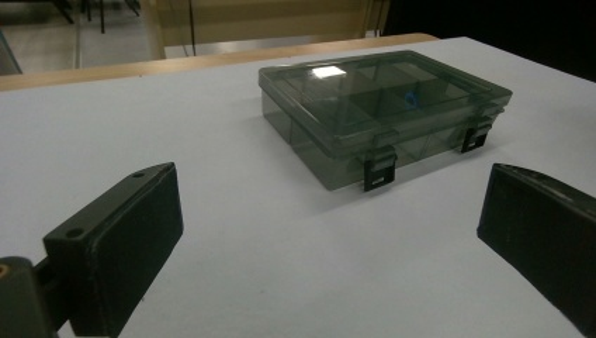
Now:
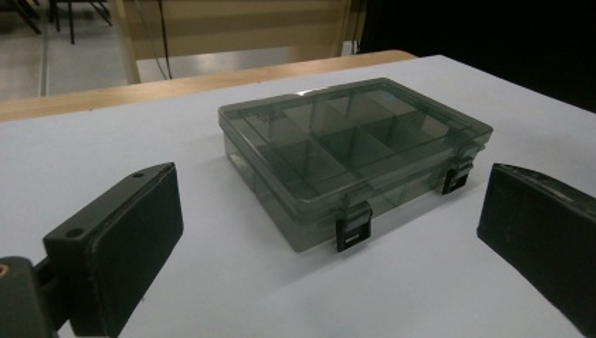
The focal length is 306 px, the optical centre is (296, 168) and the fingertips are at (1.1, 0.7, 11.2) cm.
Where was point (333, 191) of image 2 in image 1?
[364, 131]
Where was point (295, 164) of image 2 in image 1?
[330, 113]
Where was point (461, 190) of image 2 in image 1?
[479, 150]
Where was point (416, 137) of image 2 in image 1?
[439, 97]
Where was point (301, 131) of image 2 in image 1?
[333, 90]
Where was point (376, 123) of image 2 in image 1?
[401, 86]
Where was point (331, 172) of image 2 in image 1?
[360, 119]
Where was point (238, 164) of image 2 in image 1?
[274, 122]
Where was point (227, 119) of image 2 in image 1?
[268, 79]
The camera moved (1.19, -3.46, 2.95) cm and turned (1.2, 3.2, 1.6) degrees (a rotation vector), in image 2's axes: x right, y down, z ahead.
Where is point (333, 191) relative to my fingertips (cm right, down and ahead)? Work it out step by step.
Match in image 1: (364, 131)
Lens distortion: small
With the camera's turn undone = (364, 131) rotated by (-1.2, -3.2, -1.6) degrees = (345, 136)
Shift in y = 136 − 191 = -55 px
Pixels from centre = 136 − 168 = -32 px
Depth = (focal length × move down − pixels from centre × move ahead) ÷ shift = (306 × (-3.46) − (-32) × 2.95) ÷ (-55) = (-1058.76 − (-94.4)) ÷ (-55) = -964.36 ÷ (-55) = 17.5 cm
Right of the camera = (x − centre x) × depth ÷ focal length = (333 − 296) × 17.5 ÷ 306 = 2.1 cm
Down from the camera = (y − centre y) × depth ÷ focal length = (191 − 168) × 17.5 ÷ 306 = 1.3 cm
Offset = (right, down, depth) − fingertips = (2.1, 1.3, 17.5) − (1.1, 0.7, 11.2) = (1.0, 0.6, 6.3) cm
Would closing now pinch that exact spot? no
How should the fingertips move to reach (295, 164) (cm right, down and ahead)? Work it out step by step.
Match in image 1: (330, 113)
Lens distortion: small
With the camera's turn undone = (330, 113) rotated by (-1.2, -3.2, -1.6) degrees = (311, 119)
Shift in y = 119 − 164 = -45 px
Pixels from centre = 119 − 168 = -49 px
Depth = (focal length × move down − pixels from centre × move ahead) ÷ shift = (306 × (-3.46) − (-49) × 2.95) ÷ (-45) = (-1058.76 − (-144.55)) ÷ (-45) = -914.21 ÷ (-45) = 20.3 cm
Right of the camera = (x − centre x) × depth ÷ focal length = (295 − 296) × 20.3 ÷ 306 = -0.1 cm
Down from the camera = (y − centre y) × depth ÷ focal length = (164 − 168) × 20.3 ÷ 306 = -0.3 cm
Offset = (right, down, depth) − fingertips = (-0.1, -0.3, 20.3) − (1.1, 0.7, 11.2) = (-1.2, -1.0, 9.1) cm
Would closing now pinch that exact spot? no
